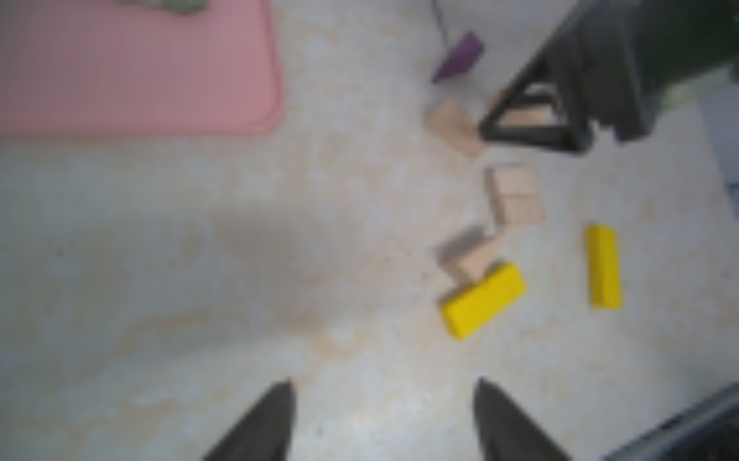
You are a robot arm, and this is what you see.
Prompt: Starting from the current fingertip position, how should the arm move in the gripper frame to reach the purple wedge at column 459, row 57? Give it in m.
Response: right by 0.089, up by 0.123 and forward by 0.256

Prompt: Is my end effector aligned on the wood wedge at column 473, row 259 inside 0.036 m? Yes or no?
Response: no

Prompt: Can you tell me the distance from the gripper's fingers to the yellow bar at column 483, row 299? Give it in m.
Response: 0.174

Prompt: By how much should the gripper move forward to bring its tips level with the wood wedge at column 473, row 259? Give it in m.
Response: 0.130

